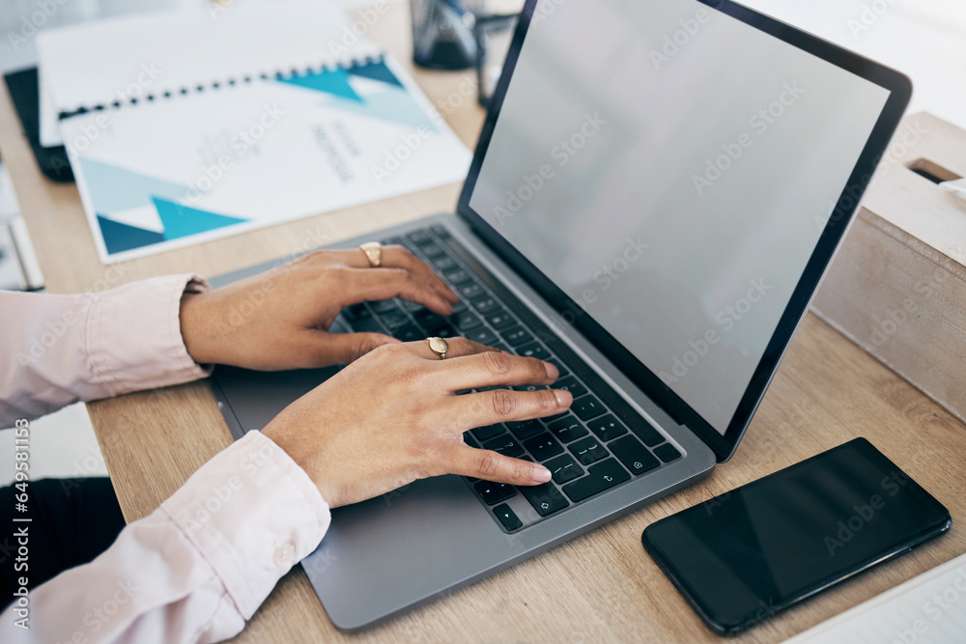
Question: Is the cuff of sleeve at (250,518) more than 4.3 centimeters wide, edge to edge? Answer yes or no.
Answer: Yes.

Question: Is the black smartphone at (792,534) more than 10 centimeters wide, edge to edge? Answer yes or no.
Answer: No.

Question: Measure how far the cuff of sleeve at (250,518) and the laptop keyboard at (554,439) are from each other.
Answer: Roughly 16.2 centimeters.

Question: What's the as-the-crow-flies distance from the laptop key at (596,480) to the white paper sheet at (255,156)?
Answer: Roughly 42.7 centimeters.

